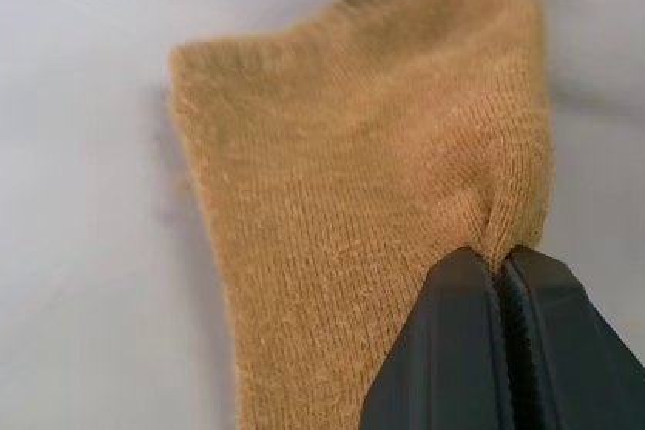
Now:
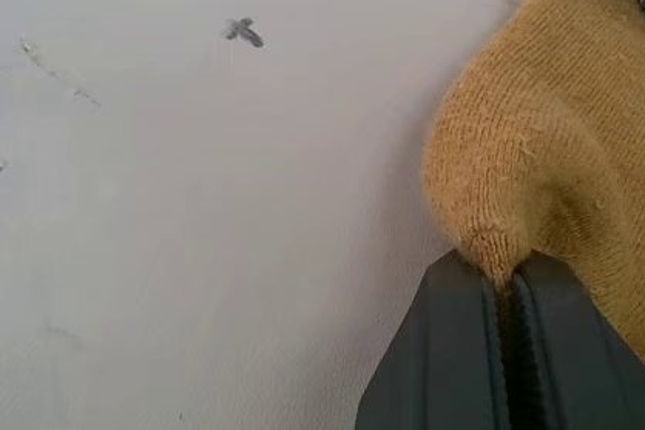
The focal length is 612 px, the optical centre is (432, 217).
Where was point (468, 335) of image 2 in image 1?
on the gripper
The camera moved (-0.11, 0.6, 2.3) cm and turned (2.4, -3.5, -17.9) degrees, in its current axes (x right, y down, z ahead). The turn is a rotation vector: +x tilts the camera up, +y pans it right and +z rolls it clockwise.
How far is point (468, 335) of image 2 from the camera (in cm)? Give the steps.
In image 1: it moves with the camera, so can't triangulate
Depth by eye ≈ 7.1 cm
